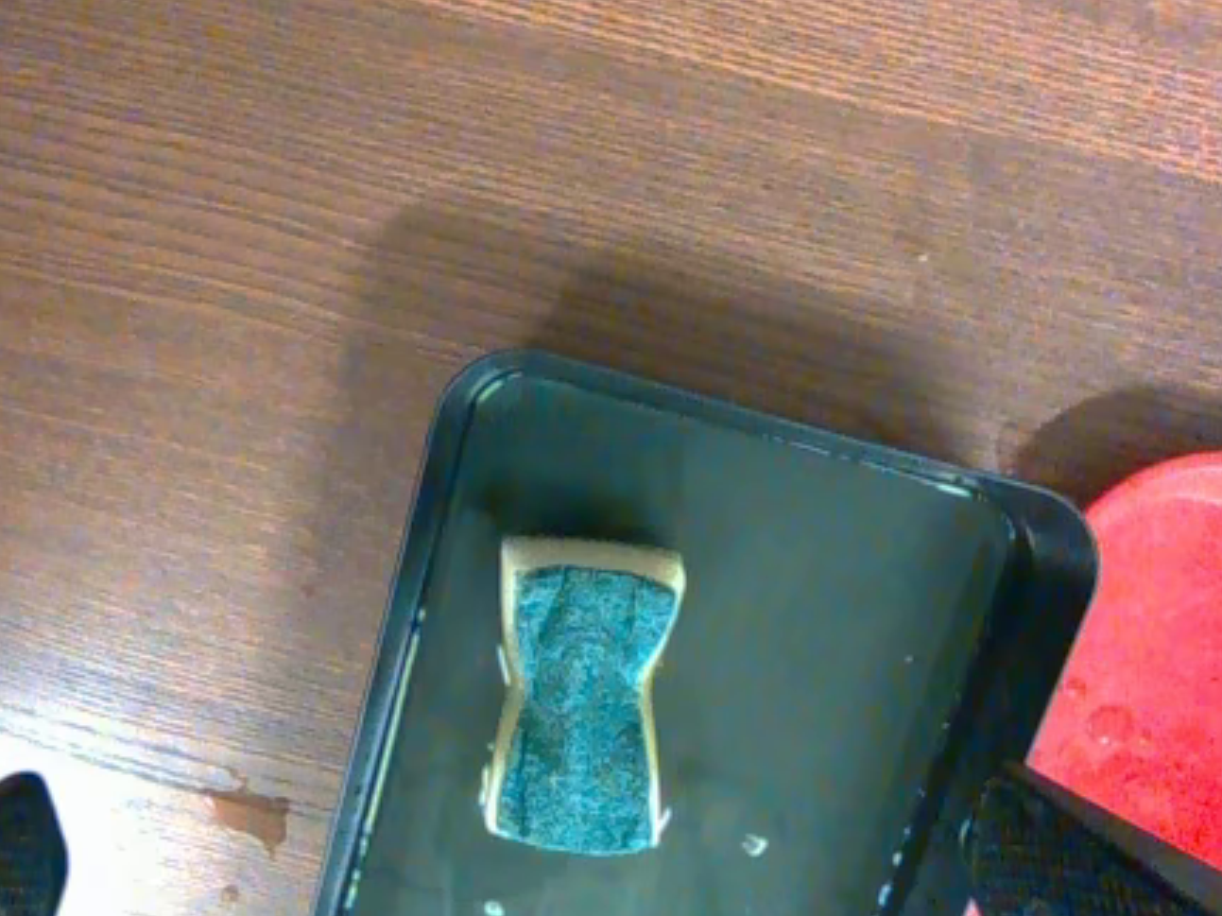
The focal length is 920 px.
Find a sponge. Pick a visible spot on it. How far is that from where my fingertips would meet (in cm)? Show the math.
Where the fingertips would meet: pixel (516, 818), depth ≈ 9.5 cm
Sponge: pixel (582, 693), depth ≈ 27.5 cm
Forward = object depth - fingertip depth = 27.5 - 9.5 = 18.0 cm
Right of the fingertips ≈ 1.8 cm
Down from the fingertips ≈ 2.6 cm
Straight-line distance = √(forward² + right² + down²) = √(18.0² + 1.8² + 2.6²) = 18.3 cm
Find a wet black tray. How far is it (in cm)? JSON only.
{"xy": [860, 633], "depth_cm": 29.4}
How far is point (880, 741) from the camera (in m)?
0.30
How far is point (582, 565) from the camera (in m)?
0.27
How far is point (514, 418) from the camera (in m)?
0.29
